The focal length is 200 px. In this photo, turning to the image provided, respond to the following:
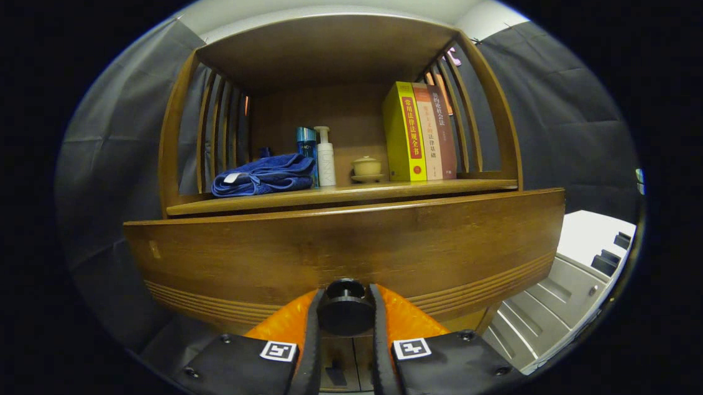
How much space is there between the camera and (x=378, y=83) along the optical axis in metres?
0.63

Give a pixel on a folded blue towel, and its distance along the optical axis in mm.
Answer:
(265,174), 362 mm

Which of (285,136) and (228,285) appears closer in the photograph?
(228,285)

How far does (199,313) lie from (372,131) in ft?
2.29

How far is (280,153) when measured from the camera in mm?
656

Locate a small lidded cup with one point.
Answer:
(367, 167)

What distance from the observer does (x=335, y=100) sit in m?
0.64

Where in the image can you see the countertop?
[342, 195]

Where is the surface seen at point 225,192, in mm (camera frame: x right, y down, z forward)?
(-244, -15, 342)

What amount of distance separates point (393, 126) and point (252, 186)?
429mm

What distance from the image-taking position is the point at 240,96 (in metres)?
0.50

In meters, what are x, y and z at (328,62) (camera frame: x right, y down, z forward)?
(-0.065, -0.459, 0.469)

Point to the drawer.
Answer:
(342, 250)

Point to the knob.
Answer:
[345,309]

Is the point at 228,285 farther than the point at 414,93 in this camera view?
No

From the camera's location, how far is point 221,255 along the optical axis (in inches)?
5.59

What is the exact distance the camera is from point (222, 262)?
142 millimetres

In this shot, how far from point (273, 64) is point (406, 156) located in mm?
489

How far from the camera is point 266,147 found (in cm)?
61.6

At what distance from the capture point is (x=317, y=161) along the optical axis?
2.026 ft

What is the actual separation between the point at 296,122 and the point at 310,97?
0.382 feet

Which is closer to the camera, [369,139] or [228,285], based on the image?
[228,285]
